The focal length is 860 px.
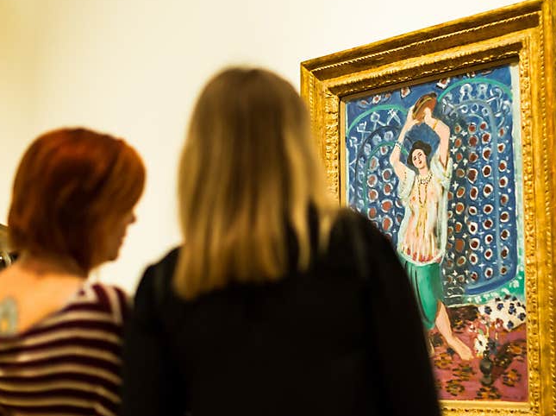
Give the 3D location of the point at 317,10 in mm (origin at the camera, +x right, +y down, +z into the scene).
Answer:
(169, -834, 3651)

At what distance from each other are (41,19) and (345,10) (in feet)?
7.91

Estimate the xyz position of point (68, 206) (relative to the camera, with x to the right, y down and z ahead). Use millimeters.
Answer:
(-393, -2, 1632)

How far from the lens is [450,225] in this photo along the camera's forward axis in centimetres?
299

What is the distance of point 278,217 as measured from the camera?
4.64 ft

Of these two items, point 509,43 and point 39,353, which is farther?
point 509,43

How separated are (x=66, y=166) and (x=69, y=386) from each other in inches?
16.1

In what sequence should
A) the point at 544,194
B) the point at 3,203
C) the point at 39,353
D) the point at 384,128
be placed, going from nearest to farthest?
1. the point at 39,353
2. the point at 544,194
3. the point at 384,128
4. the point at 3,203

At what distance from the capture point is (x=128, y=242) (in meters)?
4.30

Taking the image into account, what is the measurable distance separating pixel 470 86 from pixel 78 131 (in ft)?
5.68

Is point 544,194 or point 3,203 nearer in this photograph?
point 544,194

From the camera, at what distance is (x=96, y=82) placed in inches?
187

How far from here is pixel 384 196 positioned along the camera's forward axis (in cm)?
322

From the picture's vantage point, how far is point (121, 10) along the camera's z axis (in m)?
4.67

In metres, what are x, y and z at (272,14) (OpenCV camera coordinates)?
(-0.02, -0.86, 3.84)

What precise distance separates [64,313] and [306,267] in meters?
0.47

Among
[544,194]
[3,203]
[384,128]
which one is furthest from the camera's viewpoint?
[3,203]

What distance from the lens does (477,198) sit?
293 cm

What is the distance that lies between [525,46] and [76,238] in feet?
5.98

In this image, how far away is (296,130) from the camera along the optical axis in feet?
4.86

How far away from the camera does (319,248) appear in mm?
1389

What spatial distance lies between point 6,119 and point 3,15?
633mm
